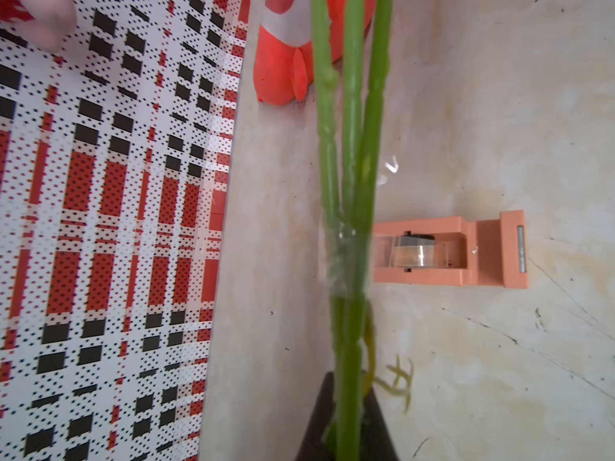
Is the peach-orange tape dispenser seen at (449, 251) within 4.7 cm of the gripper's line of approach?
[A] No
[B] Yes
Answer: [A] No
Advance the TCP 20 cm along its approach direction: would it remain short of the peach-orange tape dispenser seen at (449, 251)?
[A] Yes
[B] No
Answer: [B] No
